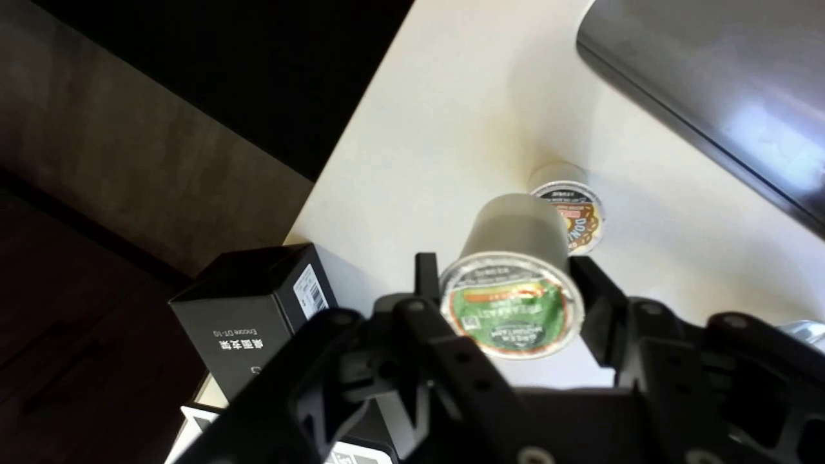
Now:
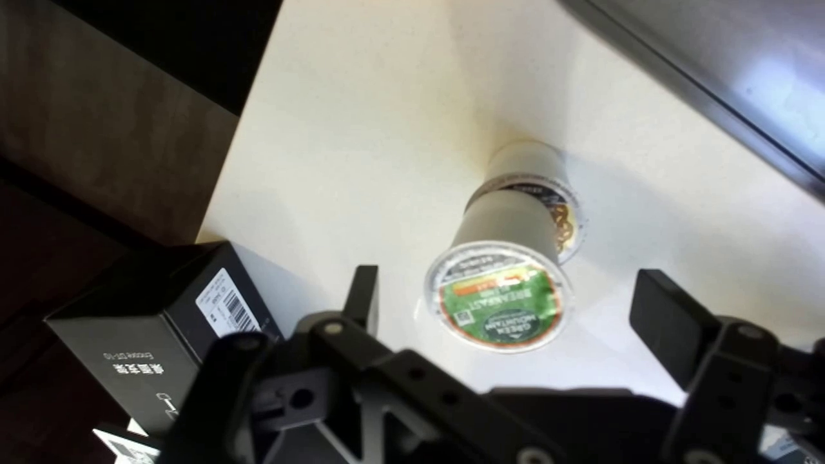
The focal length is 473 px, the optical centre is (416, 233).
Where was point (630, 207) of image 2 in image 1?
[638, 214]
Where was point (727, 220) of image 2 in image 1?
[712, 224]
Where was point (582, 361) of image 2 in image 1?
hidden
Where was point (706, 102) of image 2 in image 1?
[695, 137]
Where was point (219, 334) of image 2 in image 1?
[307, 316]
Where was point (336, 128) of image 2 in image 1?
[413, 152]
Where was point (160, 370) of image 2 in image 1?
[260, 344]
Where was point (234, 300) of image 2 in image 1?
[316, 291]
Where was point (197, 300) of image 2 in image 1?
[294, 287]
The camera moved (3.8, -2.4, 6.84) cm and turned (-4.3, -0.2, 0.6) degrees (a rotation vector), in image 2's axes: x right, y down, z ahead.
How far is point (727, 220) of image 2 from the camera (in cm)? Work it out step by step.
In image 1: (712, 224)
Lens distortion: small
Corrected for the turn = (712, 224) rotated by (4.3, 0.2, -0.6) degrees = (715, 185)
Parallax in y = 185 - 220 = -35 px
Pixels from centre = 185 - 233 = -48 px
Depth = (focal length * move down - pixels from centre * move ahead) / parallax = (473 * (-2.4) - (-48) * 6.84) / (-35) = (-1135.2 - (-328.32)) / (-35) = -806.88 / (-35) = 23.1 cm
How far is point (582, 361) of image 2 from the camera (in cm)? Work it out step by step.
In image 1: hidden, so can't triangulate
Estimated depth: about 29.7 cm
